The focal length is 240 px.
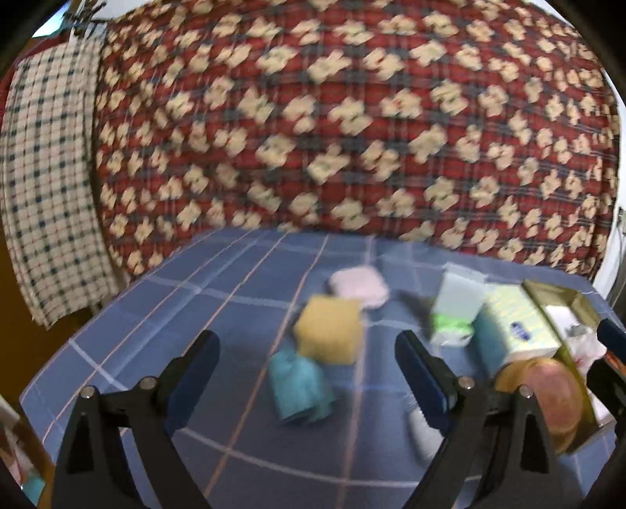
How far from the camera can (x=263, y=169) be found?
0.464 m

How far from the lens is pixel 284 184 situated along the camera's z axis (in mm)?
475

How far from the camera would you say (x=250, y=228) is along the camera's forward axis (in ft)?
1.826

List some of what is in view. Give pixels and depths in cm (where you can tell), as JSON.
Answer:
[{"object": "sponge block", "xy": [329, 331], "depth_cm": 21.3}, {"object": "tissue pack", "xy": [456, 309], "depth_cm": 23.0}, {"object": "carton", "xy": [517, 325]}, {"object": "rolled cloth", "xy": [299, 386], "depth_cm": 17.0}]

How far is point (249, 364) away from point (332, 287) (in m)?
0.147

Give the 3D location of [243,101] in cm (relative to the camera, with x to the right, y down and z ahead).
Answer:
(-12.9, -34.0, 39.1)

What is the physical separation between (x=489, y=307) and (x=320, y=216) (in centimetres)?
37.4

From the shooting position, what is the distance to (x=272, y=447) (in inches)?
5.63

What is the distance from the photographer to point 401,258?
42.6 centimetres

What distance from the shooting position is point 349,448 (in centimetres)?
14.2

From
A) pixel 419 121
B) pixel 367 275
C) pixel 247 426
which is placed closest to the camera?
pixel 247 426

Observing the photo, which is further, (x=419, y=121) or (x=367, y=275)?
(x=419, y=121)

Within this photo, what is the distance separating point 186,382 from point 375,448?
0.153 metres

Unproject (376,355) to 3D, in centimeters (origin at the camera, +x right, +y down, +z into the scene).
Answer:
(7.2, 9.1, 22.9)

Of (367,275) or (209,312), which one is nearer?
(209,312)

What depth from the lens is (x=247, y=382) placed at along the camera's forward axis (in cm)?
19.8

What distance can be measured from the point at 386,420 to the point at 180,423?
0.167 metres

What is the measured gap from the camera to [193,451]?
0.129m
